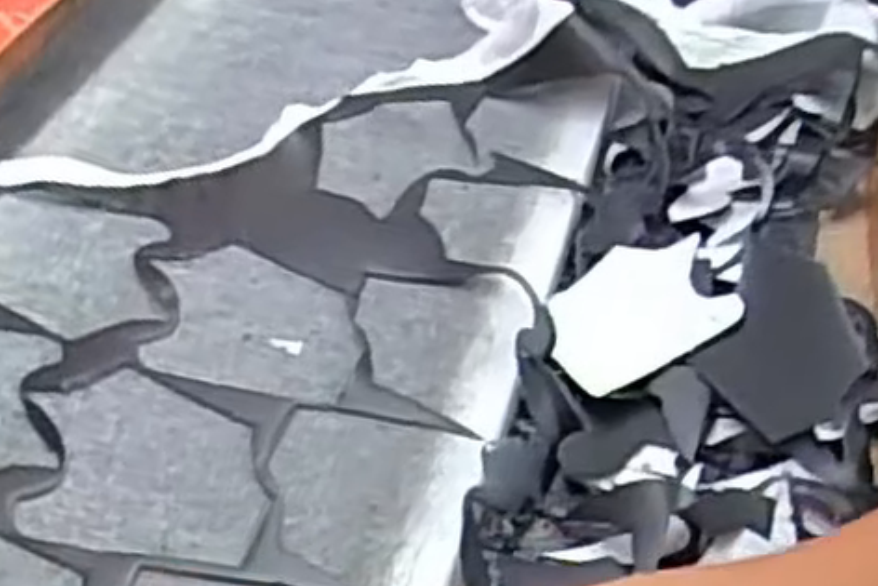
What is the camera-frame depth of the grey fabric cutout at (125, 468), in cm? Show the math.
Opposite edges: (18, 503), (263, 503)
True size across the line of sight ≈ 11.3 cm
Size in the image = 263 − 18 = 245 px
Focal length ≈ 1300 px
Depth = focal length × true size ÷ size in the image = 1300 × 11.3 ÷ 245 = 60.0 cm
